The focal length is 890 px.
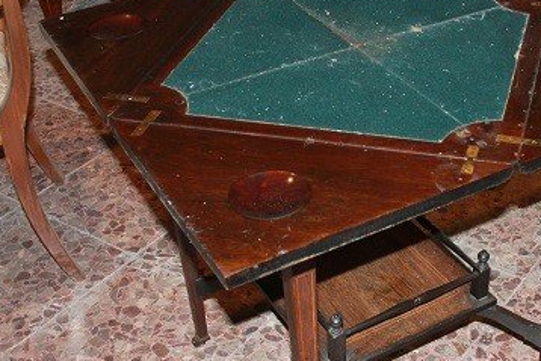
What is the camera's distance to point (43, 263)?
2631 mm

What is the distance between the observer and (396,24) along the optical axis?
6.25 feet

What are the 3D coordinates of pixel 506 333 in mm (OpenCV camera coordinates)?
(591, 383, 2166)

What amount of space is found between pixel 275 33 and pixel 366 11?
8.6 inches

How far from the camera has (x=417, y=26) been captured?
1890 mm

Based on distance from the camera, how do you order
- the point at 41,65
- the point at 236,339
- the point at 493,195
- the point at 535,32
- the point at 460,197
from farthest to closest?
the point at 41,65, the point at 493,195, the point at 236,339, the point at 535,32, the point at 460,197

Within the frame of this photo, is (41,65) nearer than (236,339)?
No

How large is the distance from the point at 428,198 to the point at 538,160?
211 mm

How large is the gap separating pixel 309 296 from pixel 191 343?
84cm

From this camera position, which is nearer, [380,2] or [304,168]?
[304,168]

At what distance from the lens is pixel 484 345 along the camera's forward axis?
2205mm

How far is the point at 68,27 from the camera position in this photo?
1.99 metres

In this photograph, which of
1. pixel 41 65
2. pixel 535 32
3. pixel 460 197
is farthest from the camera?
pixel 41 65

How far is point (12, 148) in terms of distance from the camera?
7.85ft

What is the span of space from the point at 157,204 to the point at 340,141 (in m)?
1.36

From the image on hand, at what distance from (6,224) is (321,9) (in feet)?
4.32

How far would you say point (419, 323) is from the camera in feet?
6.38

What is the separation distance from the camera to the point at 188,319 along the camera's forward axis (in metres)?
2.38

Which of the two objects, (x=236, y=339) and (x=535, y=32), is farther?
(x=236, y=339)

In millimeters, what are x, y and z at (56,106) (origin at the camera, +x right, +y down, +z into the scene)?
(-775, -271, 3375)

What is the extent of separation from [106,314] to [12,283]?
1.06ft

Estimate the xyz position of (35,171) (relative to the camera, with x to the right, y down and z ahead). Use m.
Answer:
(-0.77, -0.03, 3.05)

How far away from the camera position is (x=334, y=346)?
1.84 meters
